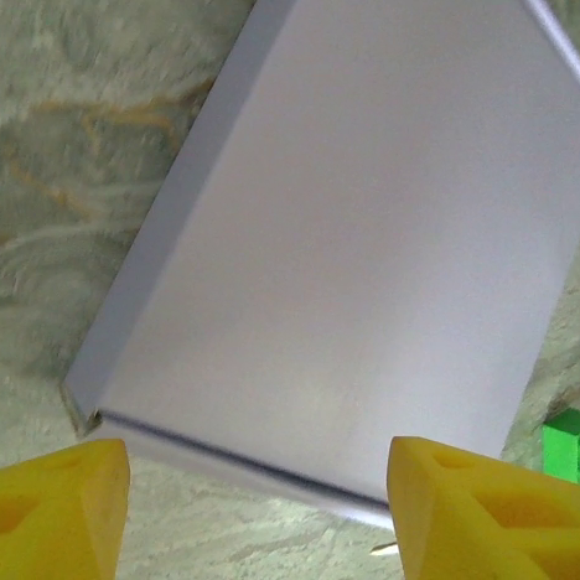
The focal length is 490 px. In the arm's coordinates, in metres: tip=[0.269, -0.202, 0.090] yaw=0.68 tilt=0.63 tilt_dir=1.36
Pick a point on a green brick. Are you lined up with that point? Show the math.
Green brick: pixel (575, 438)
Where the gripper would land if lowered straight down: (184, 410)
Offset right in the image ≈ 0.245 m
Offset up in the image ≈ -0.064 m
Image right, in the arm's axes = (cos(yaw), sin(yaw)) = (cos(0.68), sin(0.68)) = (0.778, 0.629)
Image up, in the arm's axes = (-sin(yaw), cos(yaw)) = (-0.629, 0.778)
Move = offset right × image right + offset up × image up = 0.245 × (0.778, 0.629) + (-0.064) × (-0.629, 0.778) = (0.231, 0.104) m
Goal = tip + move = (0.269, -0.202) + (0.231, 0.104) = (0.500, -0.098) m
Distance to move = √(0.231² + 0.104²) = 0.253 m
Lined up (within 0.02 m)? 0.253 ≥ 0.02, so no
